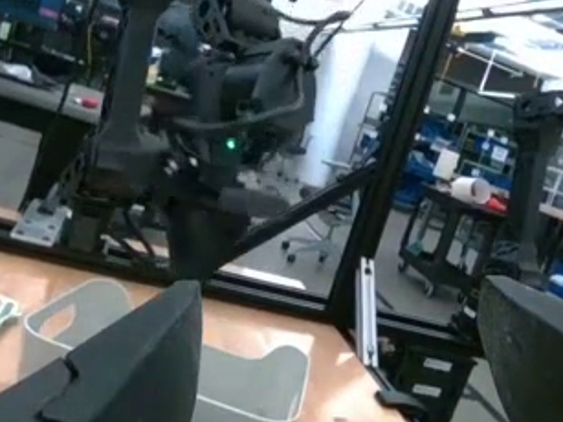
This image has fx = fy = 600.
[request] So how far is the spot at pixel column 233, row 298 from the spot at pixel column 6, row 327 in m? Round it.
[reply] around 0.32 meters
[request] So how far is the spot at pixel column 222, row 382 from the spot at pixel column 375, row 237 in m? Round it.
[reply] around 0.37 meters
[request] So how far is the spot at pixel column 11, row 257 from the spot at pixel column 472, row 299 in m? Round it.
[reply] around 0.66 meters
